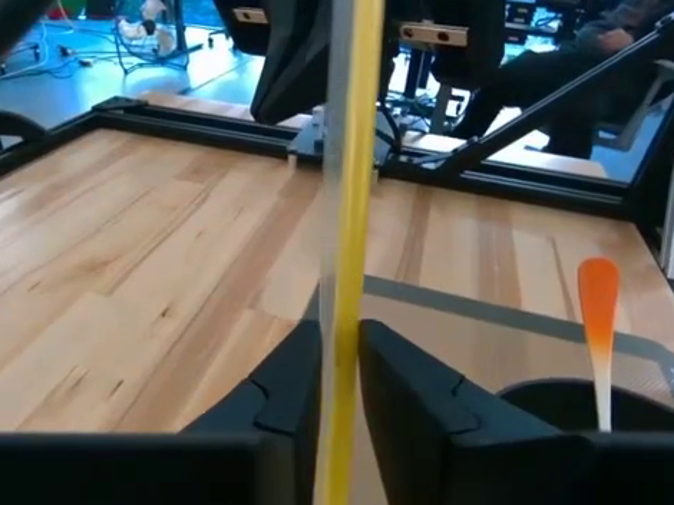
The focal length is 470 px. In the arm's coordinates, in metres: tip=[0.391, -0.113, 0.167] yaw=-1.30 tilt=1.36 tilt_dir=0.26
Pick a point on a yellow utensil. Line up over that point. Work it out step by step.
Yellow utensil: pixel (349, 171)
Spot straight below the gripper: (343, 344)
Gap right in the image ≈ -0.001 m
Gap up in the image ≈ 0.012 m
Image right, in the arm's axes = (cos(yaw), sin(yaw)) = (cos(-1.30), sin(-1.30)) = (0.267, -0.964)
Image up, in the arm's axes = (-sin(yaw), cos(yaw)) = (0.964, 0.267)
Move = gap right × image right + gap up × image up = -0.001 × (0.267, -0.964) + 0.012 × (0.964, 0.267) = (0.011, 0.004) m
Goal = tip + move = (0.391, -0.113) + (0.011, 0.004) = (0.402, -0.109) m
Length of the move = √(0.011² + 0.004²) = 0.012 m
Lined up before the move (within 0.02 m)? 0.012 < 0.02, so yes
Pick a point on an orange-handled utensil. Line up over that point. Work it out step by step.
Orange-handled utensil: pixel (597, 310)
Spot straight below the gripper: (343, 344)
Gap right in the image ≈ 0.152 m
Gap up in the image ≈ 0.114 m
Image right, in the arm's axes = (cos(yaw), sin(yaw)) = (cos(-1.30), sin(-1.30)) = (0.267, -0.964)
Image up, in the arm's axes = (-sin(yaw), cos(yaw)) = (0.964, 0.267)
Move = gap right × image right + gap up × image up = 0.152 × (0.267, -0.964) + 0.114 × (0.964, 0.267) = (0.150, -0.116) m
Goal = tip + move = (0.391, -0.113) + (0.150, -0.116) = (0.541, -0.229) m
Length of the move = √(0.150² + (-0.116)²) = 0.190 m
Lined up before the move (within 0.02 m)? 0.190 ≥ 0.02, so no
